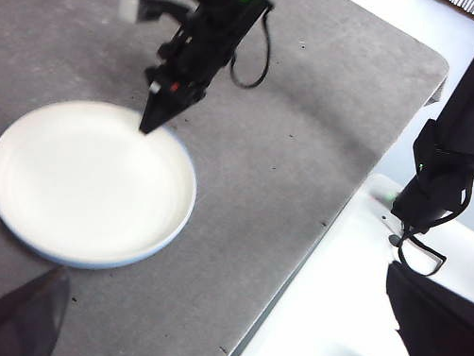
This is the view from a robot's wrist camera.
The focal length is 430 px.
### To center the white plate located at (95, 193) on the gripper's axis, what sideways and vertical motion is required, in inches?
The sideways and vertical offset from the gripper's axis to the white plate located at (95, 193) is 6.2 in to the left and 5.0 in down.

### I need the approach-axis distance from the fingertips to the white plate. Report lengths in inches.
The approach depth from the fingertips to the white plate is about 14.1 in.

